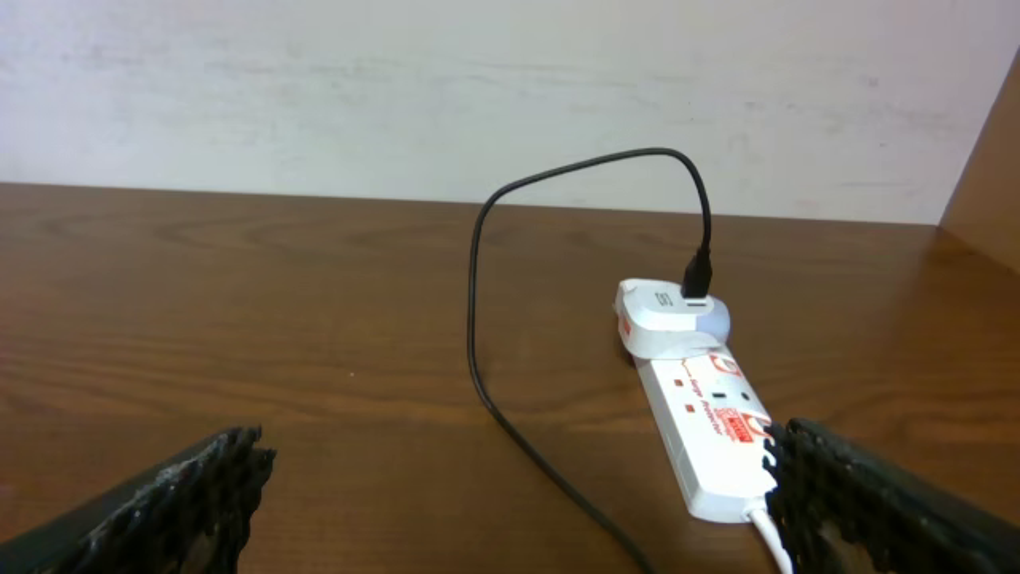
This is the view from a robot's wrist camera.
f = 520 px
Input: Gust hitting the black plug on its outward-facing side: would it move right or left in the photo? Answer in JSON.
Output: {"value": "left"}
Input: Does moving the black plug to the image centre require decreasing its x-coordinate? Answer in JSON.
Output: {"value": "yes"}
